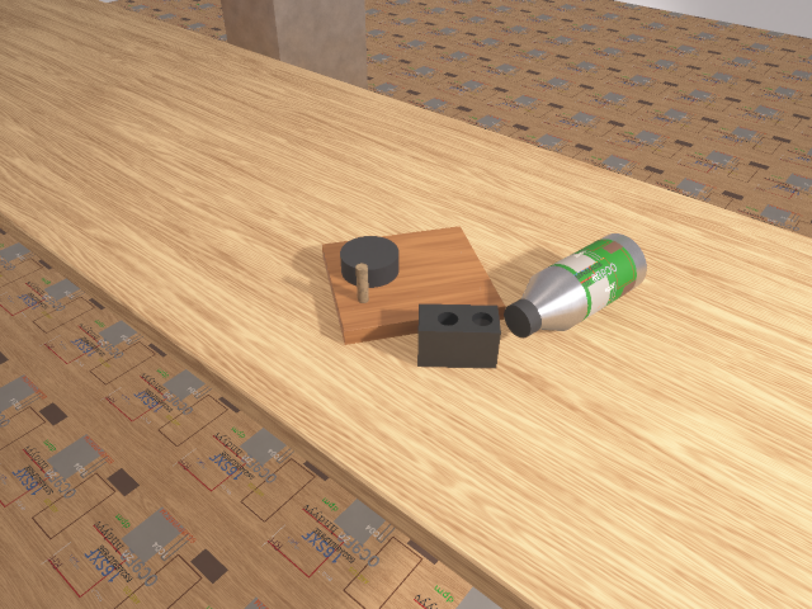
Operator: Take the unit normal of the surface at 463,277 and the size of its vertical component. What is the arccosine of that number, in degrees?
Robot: About 0 degrees
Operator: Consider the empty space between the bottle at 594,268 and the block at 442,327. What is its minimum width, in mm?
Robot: About 9 millimeters
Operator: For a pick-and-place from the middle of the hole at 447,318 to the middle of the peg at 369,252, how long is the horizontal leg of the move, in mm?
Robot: About 117 millimeters
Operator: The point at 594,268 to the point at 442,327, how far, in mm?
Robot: About 145 millimeters
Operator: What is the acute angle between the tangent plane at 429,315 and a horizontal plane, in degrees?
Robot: About 0 degrees
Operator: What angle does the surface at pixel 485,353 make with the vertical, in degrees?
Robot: About 0 degrees
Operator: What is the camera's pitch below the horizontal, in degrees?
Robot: About 40 degrees
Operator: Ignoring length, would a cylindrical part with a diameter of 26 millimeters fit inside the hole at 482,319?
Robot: No
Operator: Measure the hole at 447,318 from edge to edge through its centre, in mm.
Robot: About 17 millimeters
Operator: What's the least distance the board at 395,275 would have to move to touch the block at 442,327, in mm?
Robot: About 7 millimeters
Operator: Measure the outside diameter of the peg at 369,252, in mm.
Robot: About 54 millimeters
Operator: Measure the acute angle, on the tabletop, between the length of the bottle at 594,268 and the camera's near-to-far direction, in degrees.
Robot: About 51 degrees
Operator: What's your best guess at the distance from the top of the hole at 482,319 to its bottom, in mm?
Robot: About 7 millimeters
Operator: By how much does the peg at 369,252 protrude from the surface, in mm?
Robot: About 20 millimeters
